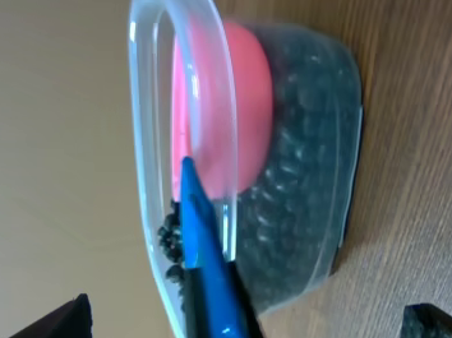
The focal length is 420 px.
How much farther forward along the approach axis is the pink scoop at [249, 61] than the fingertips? 3.2 inches
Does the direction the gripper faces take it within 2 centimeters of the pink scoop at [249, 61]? no
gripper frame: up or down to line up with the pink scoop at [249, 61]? up
